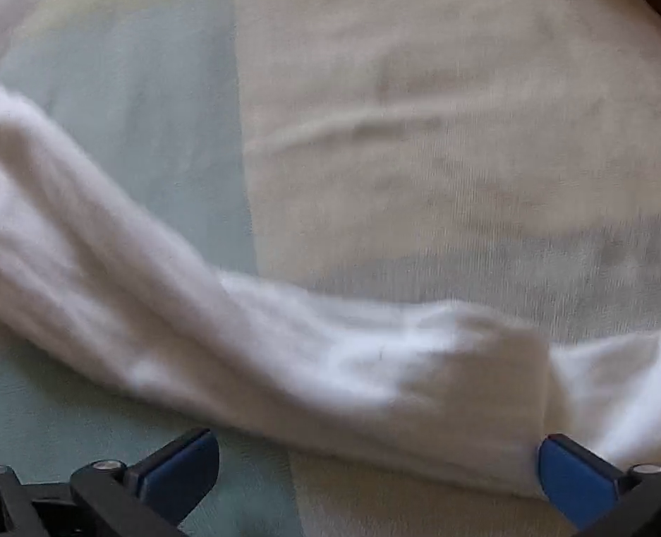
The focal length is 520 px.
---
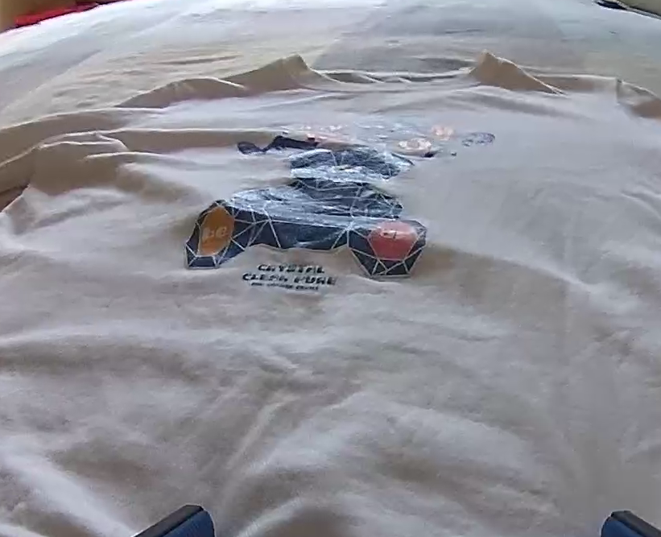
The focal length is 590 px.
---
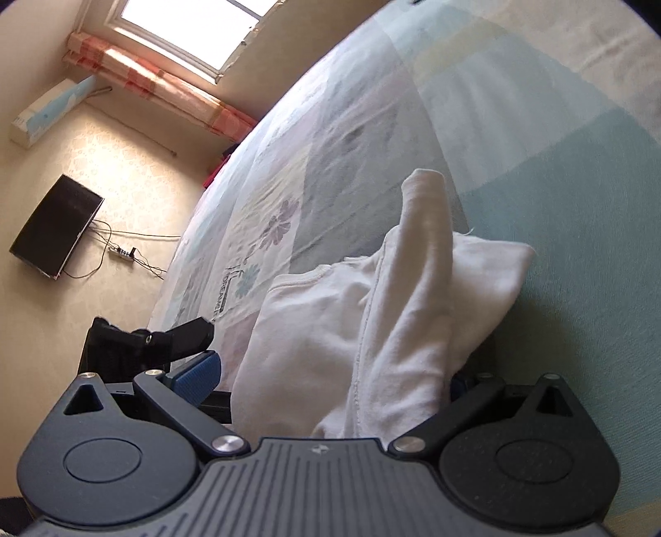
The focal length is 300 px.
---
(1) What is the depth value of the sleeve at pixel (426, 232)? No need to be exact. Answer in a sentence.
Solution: From the lens, the sleeve at pixel (426, 232) is about 13 cm away.
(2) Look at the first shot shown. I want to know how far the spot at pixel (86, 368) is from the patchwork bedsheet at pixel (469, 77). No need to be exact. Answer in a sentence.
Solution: As the crow flies, the spot at pixel (86, 368) to the patchwork bedsheet at pixel (469, 77) is 23 cm.
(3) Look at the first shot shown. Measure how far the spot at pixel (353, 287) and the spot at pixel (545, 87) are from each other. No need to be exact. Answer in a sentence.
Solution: The spot at pixel (353, 287) and the spot at pixel (545, 87) are 17 cm apart.
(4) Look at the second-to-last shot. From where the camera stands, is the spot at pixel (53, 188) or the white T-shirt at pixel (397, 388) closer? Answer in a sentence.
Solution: Between the spot at pixel (53, 188) and the white T-shirt at pixel (397, 388), the one more in the foreground is the white T-shirt at pixel (397, 388).
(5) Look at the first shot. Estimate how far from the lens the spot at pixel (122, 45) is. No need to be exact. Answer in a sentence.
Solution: The spot at pixel (122, 45) is at a depth of 30 cm.
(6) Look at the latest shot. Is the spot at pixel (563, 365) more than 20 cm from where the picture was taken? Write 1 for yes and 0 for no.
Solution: 0
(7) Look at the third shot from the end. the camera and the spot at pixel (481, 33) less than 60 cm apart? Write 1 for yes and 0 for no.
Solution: 1
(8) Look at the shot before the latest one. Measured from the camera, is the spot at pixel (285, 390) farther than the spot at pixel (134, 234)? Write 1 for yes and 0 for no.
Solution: 0
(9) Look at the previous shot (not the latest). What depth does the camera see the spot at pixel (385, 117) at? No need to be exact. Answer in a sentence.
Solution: Along the camera's viewing axis, the spot at pixel (385, 117) is 38 cm out.
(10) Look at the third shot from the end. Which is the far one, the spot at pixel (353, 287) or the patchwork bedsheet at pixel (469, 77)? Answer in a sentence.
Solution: Measured from the camera, the farther of the spot at pixel (353, 287) and the patchwork bedsheet at pixel (469, 77) is the patchwork bedsheet at pixel (469, 77).
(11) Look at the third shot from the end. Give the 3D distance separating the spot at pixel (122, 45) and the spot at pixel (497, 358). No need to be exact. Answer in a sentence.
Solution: In the real scene, the spot at pixel (122, 45) and the spot at pixel (497, 358) are separated by 30 cm, point to point.
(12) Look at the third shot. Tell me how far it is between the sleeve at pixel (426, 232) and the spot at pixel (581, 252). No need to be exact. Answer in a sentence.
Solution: Between the sleeve at pixel (426, 232) and the spot at pixel (581, 252), the distance is 11 cm.
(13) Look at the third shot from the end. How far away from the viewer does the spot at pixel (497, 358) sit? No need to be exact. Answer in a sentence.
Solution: The distance from the camera to the spot at pixel (497, 358) is 14 cm.
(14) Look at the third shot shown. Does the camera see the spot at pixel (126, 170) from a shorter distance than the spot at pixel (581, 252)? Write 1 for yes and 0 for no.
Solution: 0
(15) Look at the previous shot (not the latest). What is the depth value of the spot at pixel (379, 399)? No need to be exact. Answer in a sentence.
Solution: The distance between the lens and the spot at pixel (379, 399) is 18 cm.
